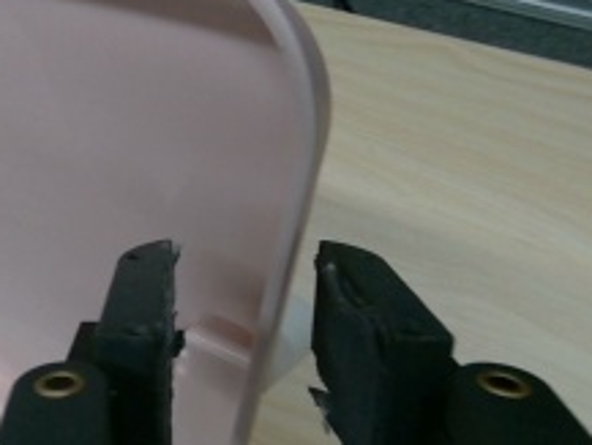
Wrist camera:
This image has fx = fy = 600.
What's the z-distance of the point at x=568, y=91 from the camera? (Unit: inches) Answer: Somewhere near 14.3 inches.
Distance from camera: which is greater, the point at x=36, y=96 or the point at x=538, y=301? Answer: The point at x=538, y=301, it's more distant.
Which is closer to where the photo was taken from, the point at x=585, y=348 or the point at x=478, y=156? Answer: It looks like the point at x=585, y=348 is nearer.
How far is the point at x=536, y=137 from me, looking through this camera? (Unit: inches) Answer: 13.8 inches from the camera.
